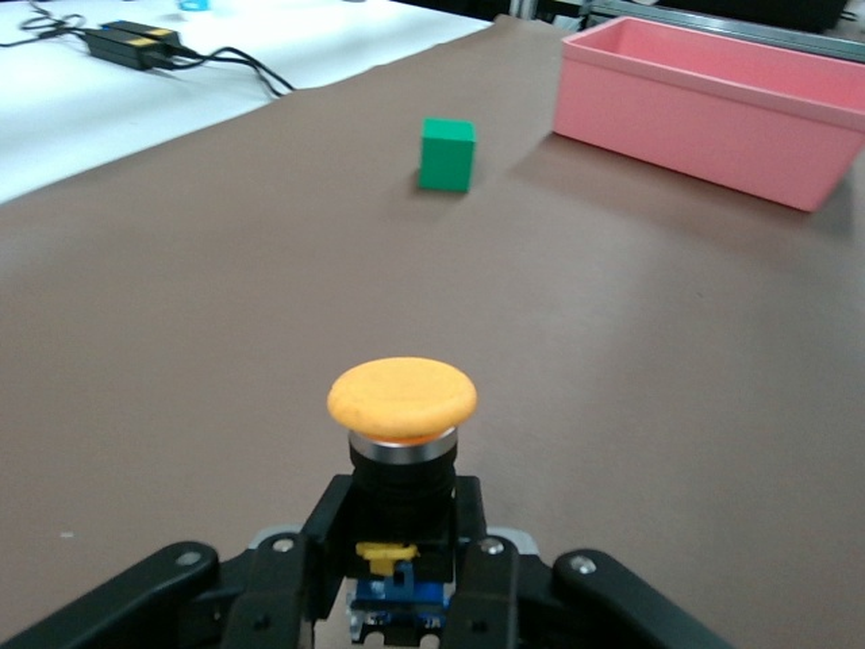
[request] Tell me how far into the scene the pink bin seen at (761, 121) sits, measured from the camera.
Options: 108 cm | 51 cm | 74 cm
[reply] 51 cm
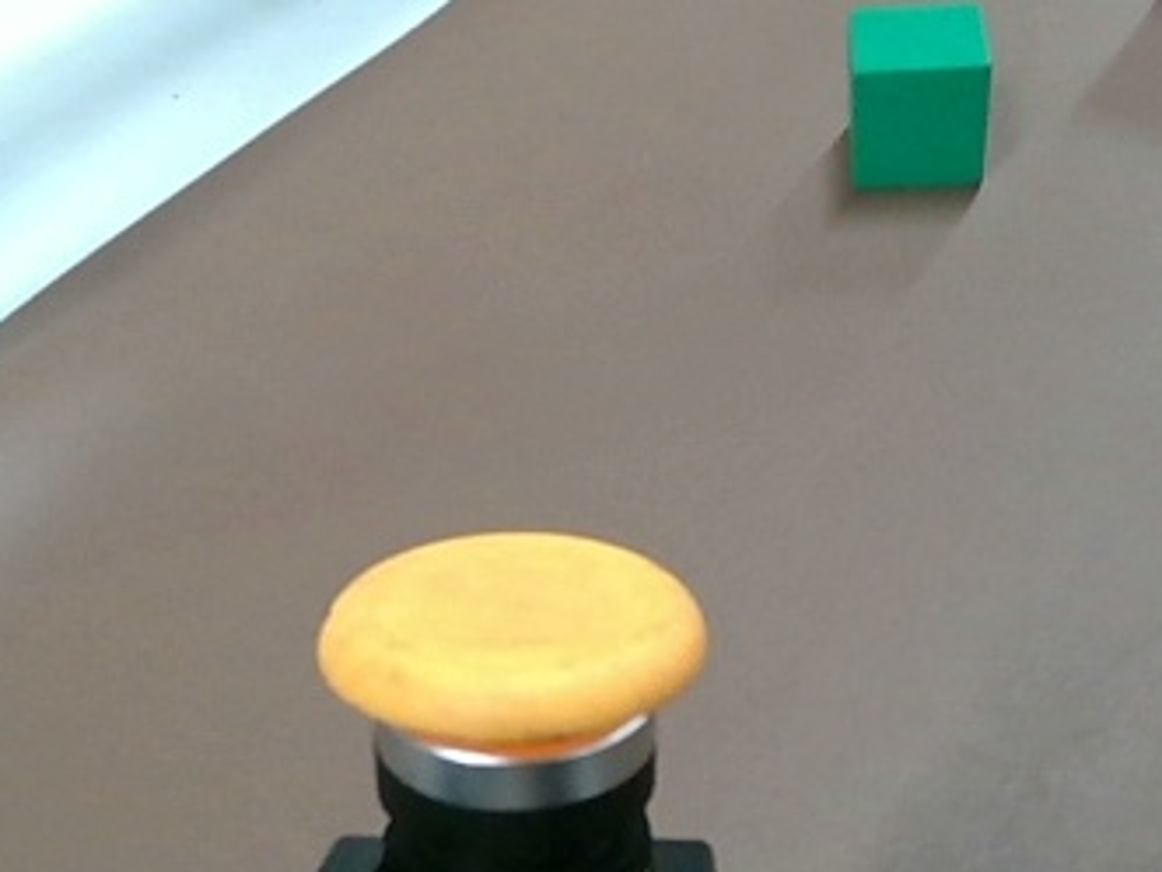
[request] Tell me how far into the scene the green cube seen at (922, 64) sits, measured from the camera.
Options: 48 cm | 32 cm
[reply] 48 cm
